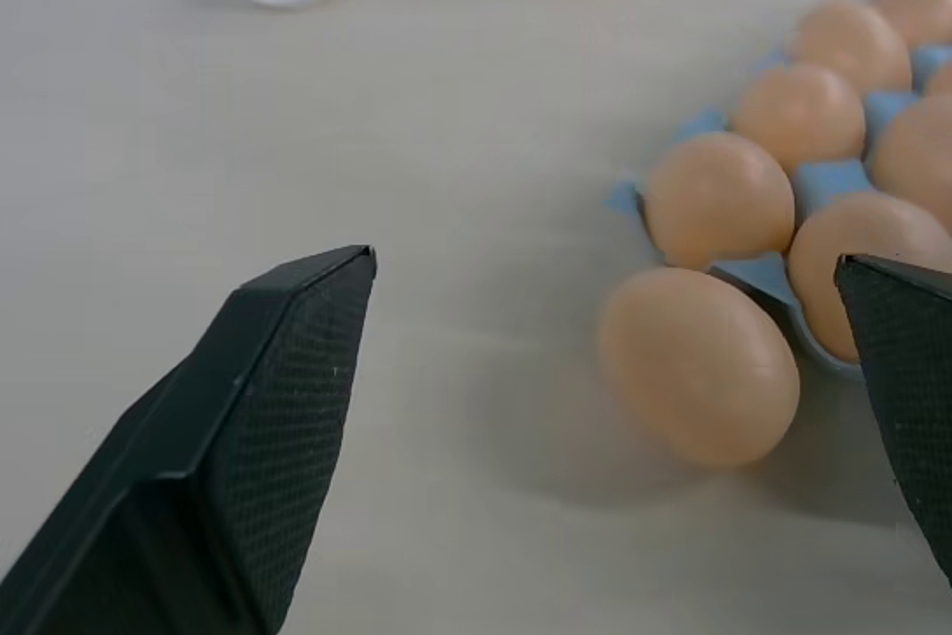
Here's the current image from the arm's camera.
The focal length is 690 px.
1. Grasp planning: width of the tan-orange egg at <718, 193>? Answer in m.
0.037 meters
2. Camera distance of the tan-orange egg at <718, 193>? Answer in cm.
17.0 centimeters
